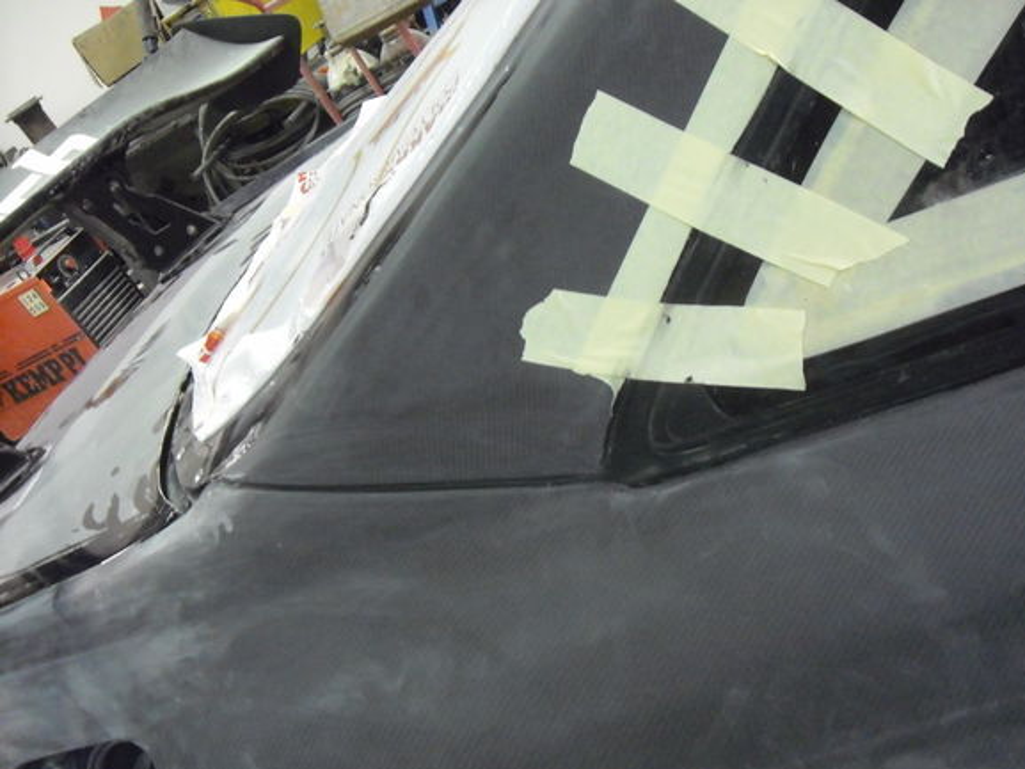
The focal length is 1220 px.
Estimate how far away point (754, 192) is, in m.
0.745
